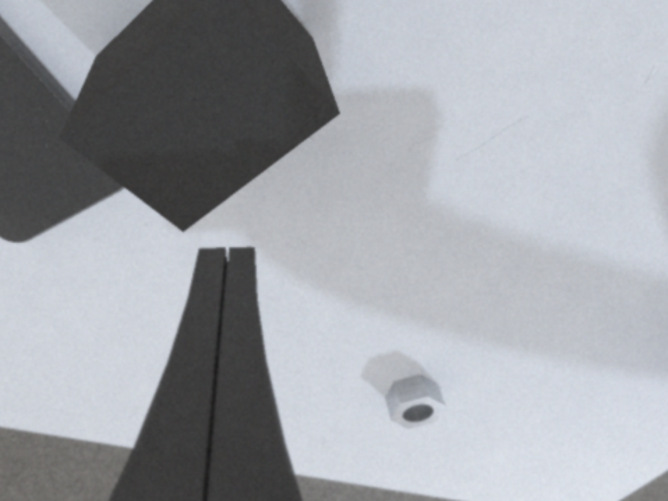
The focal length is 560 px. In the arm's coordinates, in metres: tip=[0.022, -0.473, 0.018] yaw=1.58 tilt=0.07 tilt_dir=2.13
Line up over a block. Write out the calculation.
Block: at (201, 90)
Spot straight below the gripper: (226, 124)
Gap right in the picture: about -0.007 m
Gap up in the picture: about 0.012 m
Picture right, in the arm's axes = (cos(yaw), sin(yaw)) = (cos(1.58), sin(1.58)) = (-0.009, 1.000)
Picture up, in the arm's axes = (-sin(yaw), cos(yaw)) = (-1.000, -0.009)
Move = gap right * picture right + gap up * picture up = -0.007 * (-0.009, 1.000) + 0.012 * (-1.000, -0.009) = (-0.012, -0.007) m
Target = tip + move = (0.022, -0.473) + (-0.012, -0.007) = (0.010, -0.480) m
Distance to move = sqrt((-0.012)^2 + (-0.007)^2) = 0.014 m
Lined up before moving (within 0.02 m)? 0.014 < 0.02, so yes
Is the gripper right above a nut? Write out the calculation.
Nut: at (412, 395)
Spot straight below the gripper: (226, 124)
Gap right in the picture: about 0.105 m
Gap up in the picture: about -0.232 m
Picture right, in the arm's axes = (cos(yaw), sin(yaw)) = (cos(1.58), sin(1.58)) = (-0.009, 1.000)
Picture up, in the arm's axes = (-sin(yaw), cos(yaw)) = (-1.000, -0.009)
Move = gap right * picture right + gap up * picture up = 0.105 * (-0.009, 1.000) + (-0.232) * (-1.000, -0.009) = (0.231, 0.107) m
Target = tip + move = (0.022, -0.473) + (0.231, 0.107) = (0.253, -0.366) m
Distance to move = sqrt(0.231^2 + 0.107^2) = 0.255 m
Lined up (within 0.02 m)? 0.255 >= 0.02, so no
